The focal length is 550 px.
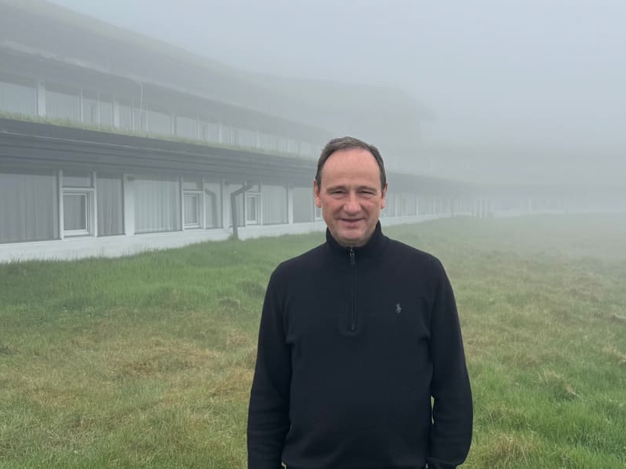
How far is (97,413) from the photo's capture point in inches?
244

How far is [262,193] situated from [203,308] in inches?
569

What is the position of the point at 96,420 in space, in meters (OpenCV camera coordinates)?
(-2.35, 2.01, 6.03)

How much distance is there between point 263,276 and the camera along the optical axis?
14.8 metres

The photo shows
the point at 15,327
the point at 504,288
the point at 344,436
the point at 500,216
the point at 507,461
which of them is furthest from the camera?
the point at 500,216

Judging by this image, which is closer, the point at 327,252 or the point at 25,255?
the point at 327,252

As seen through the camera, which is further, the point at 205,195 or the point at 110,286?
the point at 205,195

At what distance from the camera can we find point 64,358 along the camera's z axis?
27.1 ft

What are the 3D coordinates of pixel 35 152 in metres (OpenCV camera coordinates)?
(-7.13, -2.11, 14.20)

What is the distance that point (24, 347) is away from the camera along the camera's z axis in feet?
28.4

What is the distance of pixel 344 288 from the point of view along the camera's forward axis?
2169mm

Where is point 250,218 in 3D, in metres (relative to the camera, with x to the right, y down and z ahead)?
(-2.77, -0.71, 24.56)

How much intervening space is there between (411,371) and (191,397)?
16.8 feet

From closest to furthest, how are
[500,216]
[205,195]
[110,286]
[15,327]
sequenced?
[15,327], [110,286], [205,195], [500,216]

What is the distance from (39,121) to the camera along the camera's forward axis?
1449 cm

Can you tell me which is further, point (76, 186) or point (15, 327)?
point (76, 186)

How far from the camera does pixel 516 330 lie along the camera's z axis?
10499 millimetres

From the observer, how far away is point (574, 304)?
528 inches

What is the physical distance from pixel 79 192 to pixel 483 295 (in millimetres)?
11696

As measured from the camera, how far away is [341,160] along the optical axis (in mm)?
2206

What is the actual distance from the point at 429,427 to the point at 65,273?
12.4 m

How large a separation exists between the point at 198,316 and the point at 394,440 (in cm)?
910

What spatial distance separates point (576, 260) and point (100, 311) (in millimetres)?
22668
